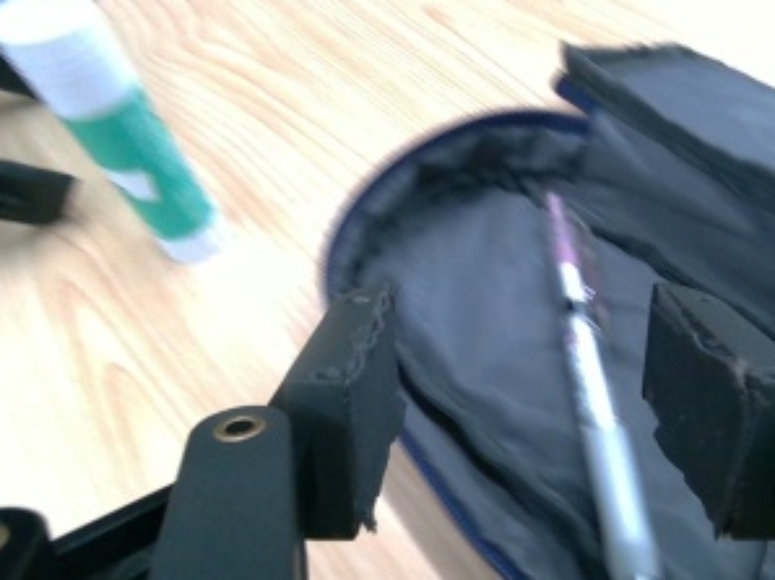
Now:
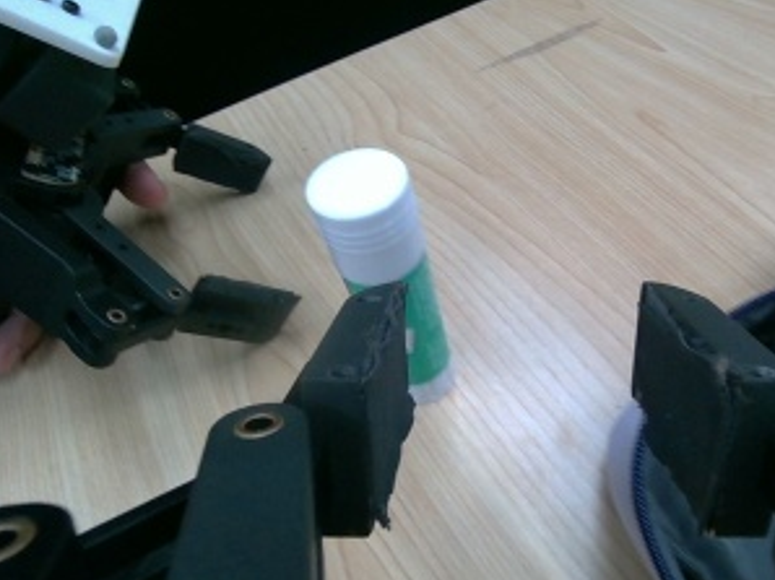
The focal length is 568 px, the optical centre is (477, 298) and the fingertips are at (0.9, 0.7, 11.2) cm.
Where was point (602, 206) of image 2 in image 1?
[380, 88]
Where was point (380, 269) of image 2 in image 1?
[82, 101]
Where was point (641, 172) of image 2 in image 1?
[421, 59]
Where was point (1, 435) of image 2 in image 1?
out of view
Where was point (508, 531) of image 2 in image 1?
[263, 356]
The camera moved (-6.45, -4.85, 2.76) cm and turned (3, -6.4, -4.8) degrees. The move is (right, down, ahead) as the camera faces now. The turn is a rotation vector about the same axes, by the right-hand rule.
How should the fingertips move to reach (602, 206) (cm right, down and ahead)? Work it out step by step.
Match in image 1: (380, 88)
Lens distortion: small
Without the rotation = (380, 88) rotated by (-3, 6.4, 4.8) degrees = (462, 119)
Shift in x = 462 − 602 = -140 px
Pixels from centre = 462 − 477 = -15 px
Depth = (focal length × move right − pixels from centre × move ahead) / shift = (568 × (-6.45) − (-15) × 2.76) / (-140) = (-3663.6 − (-41.4)) / (-140) = -3622.2 / (-140) = 25.9 cm
Right of the camera = (x − centre x) × depth / focal length = (602 − 477) × 25.9 / 568 = 5.7 cm
Down from the camera = (y − centre y) × depth / focal length = (206 − 298) × 25.9 / 568 = -4.2 cm
Offset = (right, down, depth) − fingertips = (5.7, -4.2, 25.9) − (0.9, 0.7, 11.2) = (4.8, -4.9, 14.7) cm
If I closed now, would that point be between the fingertips? no
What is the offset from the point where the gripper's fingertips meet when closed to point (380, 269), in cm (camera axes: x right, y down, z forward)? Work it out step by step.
Match in image 1: (82, 101)
Lens distortion: small
Without the rotation = (82, 101) rotated by (-3, 6.4, 4.8) degrees = (190, 118)
Shift in x = 190 − 380 = -190 px
Pixels from centre = 190 − 477 = -287 px
Depth = (focal length × move right − pixels from centre × move ahead) / shift = (568 × (-6.45) − (-287) × 2.76) / (-190) = (-3663.6 − (-792.12)) / (-190) = -2871.48 / (-190) = 15.1 cm
Right of the camera = (x − centre x) × depth / focal length = (380 − 477) × 15.1 / 568 = -2.6 cm
Down from the camera = (y − centre y) × depth / focal length = (269 − 298) × 15.1 / 568 = -0.8 cm
Offset = (right, down, depth) − fingertips = (-2.6, -0.8, 15.1) − (0.9, 0.7, 11.2) = (-3.5, -1.5, 3.9) cm
If I closed now, would that point be between the fingertips? no
